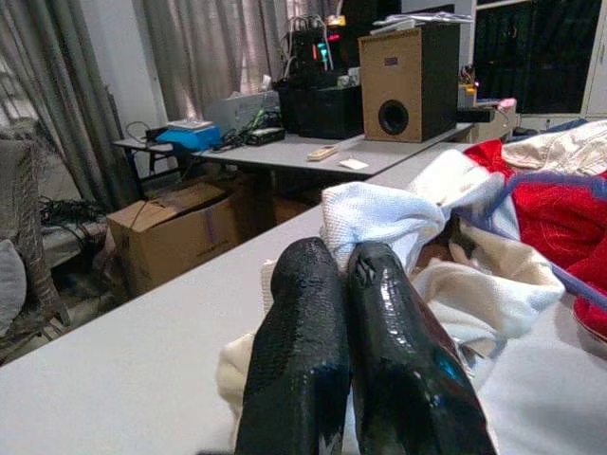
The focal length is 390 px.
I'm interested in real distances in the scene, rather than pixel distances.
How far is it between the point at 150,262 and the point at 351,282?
116.4 cm

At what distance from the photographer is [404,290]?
0.238ft

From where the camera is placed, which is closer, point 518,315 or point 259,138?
point 518,315

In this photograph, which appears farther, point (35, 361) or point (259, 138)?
point (259, 138)

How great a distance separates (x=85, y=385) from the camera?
405 mm

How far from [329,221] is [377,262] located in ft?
0.064

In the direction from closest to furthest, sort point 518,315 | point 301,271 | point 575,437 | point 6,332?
point 301,271
point 518,315
point 575,437
point 6,332

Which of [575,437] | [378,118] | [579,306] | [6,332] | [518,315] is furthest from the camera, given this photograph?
[378,118]

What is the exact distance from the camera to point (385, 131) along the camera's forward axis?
1213mm

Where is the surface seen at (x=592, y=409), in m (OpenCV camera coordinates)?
(0.233, 0.149, 0.317)

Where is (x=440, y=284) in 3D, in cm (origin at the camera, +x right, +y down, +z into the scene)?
(7.6, 3.3, 22.1)

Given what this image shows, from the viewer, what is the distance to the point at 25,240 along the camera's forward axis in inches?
38.26

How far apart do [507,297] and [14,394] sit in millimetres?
480

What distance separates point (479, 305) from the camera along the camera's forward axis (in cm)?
21.5

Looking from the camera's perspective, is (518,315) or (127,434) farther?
(127,434)

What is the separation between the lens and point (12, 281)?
943mm

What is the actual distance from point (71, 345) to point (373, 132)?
102.4 cm

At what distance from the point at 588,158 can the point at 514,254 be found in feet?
1.653

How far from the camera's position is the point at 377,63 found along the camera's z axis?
1153 mm

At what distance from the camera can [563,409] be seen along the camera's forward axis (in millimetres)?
319

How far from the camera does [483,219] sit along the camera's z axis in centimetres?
26.8

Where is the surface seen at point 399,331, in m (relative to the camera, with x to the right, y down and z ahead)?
(0.015, 0.017, 0.063)

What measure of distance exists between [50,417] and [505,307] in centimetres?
41.4
